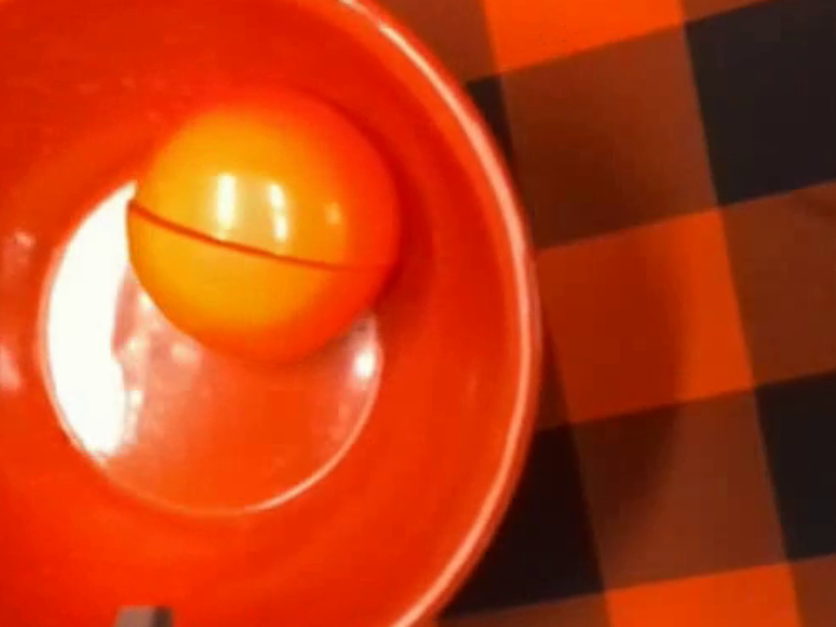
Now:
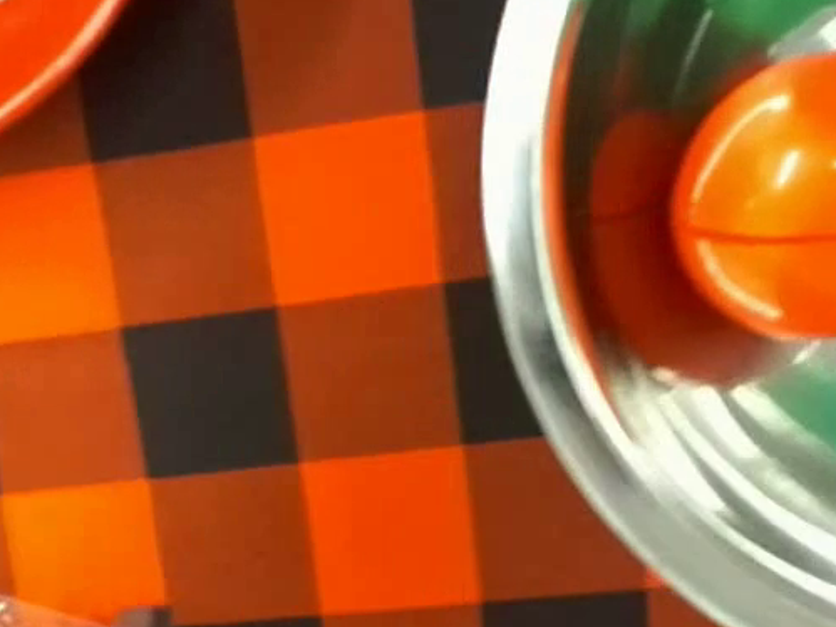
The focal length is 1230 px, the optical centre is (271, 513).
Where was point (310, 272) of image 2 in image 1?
out of view
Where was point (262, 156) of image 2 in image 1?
[608, 612]
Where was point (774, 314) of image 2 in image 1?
out of view
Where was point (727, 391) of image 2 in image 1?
out of view
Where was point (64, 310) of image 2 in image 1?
out of view
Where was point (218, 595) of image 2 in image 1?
out of view
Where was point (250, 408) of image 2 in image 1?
out of view
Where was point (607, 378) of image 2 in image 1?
out of view
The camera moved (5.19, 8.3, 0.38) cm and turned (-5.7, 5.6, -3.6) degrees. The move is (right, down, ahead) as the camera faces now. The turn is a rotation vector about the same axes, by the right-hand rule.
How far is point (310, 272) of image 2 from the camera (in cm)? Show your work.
Same point in image 1: out of view, so can't triangulate
Depth by eye ≈ 29.7 cm
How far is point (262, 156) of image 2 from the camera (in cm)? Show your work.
Same point in image 1: (608, 612)
Lens distortion: small
With the camera's turn undone = (608, 612) rotated by (5.7, -5.6, 3.6) degrees = (478, 505)
Parallax in y = 505 − 156 = 349 px
Pixels from centre = 505 − 513 = -8 px
Depth = (focal length × move down − pixels from centre × move ahead) ÷ parallax = (1230 × 8.3 − (-8) × 0.38) ÷ 349 = (10209 − (-3.04)) ÷ 349 = 10212.04 ÷ 349 = 29.3 cm
